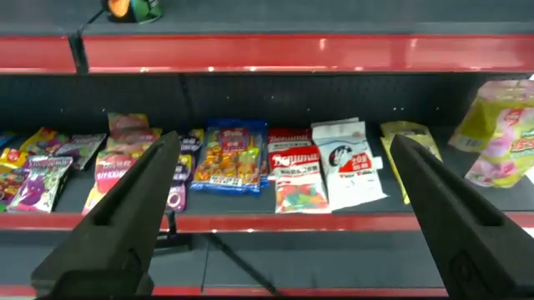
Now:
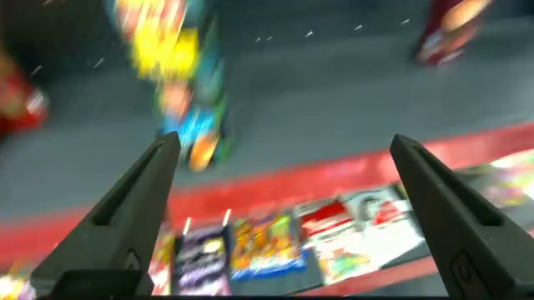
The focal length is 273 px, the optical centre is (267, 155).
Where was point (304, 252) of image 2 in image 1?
[263, 182]
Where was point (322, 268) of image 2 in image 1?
[278, 199]
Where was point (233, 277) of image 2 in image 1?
[192, 186]
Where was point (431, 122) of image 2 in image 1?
[354, 16]
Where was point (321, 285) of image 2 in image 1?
[271, 213]
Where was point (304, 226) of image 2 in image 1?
[271, 158]
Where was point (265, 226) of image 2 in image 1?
[234, 152]
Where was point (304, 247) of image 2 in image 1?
[267, 178]
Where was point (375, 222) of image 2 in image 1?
[343, 169]
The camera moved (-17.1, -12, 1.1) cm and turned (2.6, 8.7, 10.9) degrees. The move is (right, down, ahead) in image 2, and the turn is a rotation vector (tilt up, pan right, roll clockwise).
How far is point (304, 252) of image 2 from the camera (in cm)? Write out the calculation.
Same point in image 1: (263, 182)
Lens distortion: small
Corrected for the turn = (263, 182) rotated by (-2.6, -8.7, -10.9) degrees = (228, 199)
Shift in x = 228 - 304 = -76 px
Pixels from centre = 228 - 267 = -39 px
Depth = (focal length * move right - pixels from centre * move ahead) / shift = (273 * (-17.1) - (-39) * 1.1) / (-76) = (-4668.3 - (-42.9)) / (-76) = -4625.4 / (-76) = 60.9 cm
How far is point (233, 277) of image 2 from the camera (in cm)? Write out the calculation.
Same point in image 1: (192, 186)
Lens distortion: small
Corrected for the turn = (192, 186) rotated by (-2.6, -8.7, -10.9) degrees = (154, 219)
Shift in x = 154 - 233 = -79 px
Pixels from centre = 154 - 267 = -113 px
Depth = (focal length * move right - pixels from centre * move ahead) / shift = (273 * (-17.1) - (-113) * 1.1) / (-79) = (-4668.3 - (-124.3)) / (-79) = -4544 / (-79) = 57.5 cm
